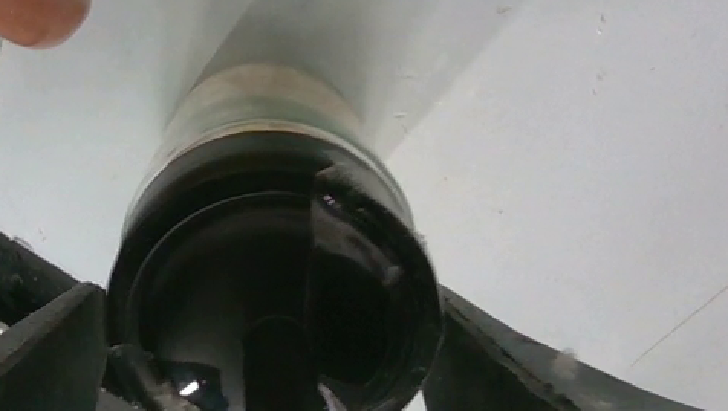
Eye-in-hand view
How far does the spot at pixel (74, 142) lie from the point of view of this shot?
20.6cm
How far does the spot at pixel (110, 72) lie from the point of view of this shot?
20.0cm
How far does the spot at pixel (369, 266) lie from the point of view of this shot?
11.1cm
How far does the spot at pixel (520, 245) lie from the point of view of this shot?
24.4cm
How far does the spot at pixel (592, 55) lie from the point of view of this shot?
22.4cm
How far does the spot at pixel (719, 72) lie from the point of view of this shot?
23.2cm
